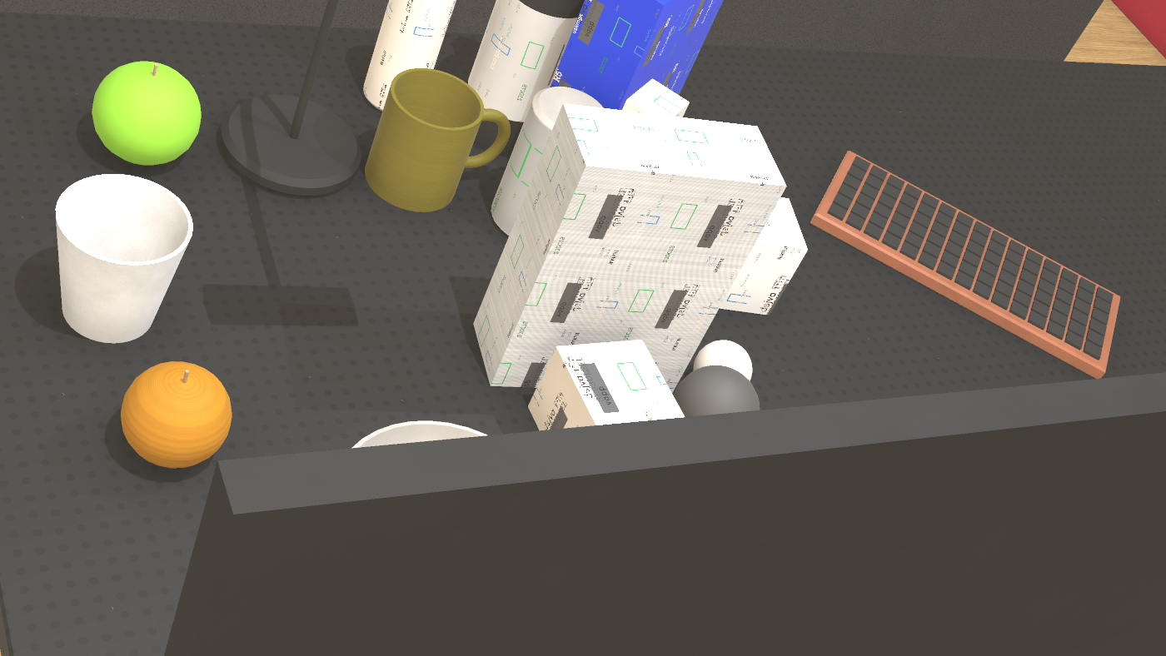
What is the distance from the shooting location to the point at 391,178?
4.123ft

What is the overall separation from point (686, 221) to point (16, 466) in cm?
46.9

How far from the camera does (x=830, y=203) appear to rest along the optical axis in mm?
1461

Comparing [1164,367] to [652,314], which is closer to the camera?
[652,314]

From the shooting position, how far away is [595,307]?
3.694ft

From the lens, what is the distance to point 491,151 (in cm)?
130.6

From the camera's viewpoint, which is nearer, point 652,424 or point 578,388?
point 652,424

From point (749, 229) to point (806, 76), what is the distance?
58.2 cm

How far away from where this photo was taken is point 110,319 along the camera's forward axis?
1.048 metres

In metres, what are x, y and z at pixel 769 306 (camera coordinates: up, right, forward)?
(0.018, 0.159, 1.326)

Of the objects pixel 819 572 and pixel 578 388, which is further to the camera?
pixel 578 388

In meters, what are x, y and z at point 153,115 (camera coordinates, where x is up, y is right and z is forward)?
(0.158, -0.319, 1.156)

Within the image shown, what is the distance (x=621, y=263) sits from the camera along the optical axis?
1098 mm

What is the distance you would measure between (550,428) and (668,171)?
0.214 m

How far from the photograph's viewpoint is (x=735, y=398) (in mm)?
1149

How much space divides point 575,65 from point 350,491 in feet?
2.745

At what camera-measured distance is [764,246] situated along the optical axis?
50.08 inches
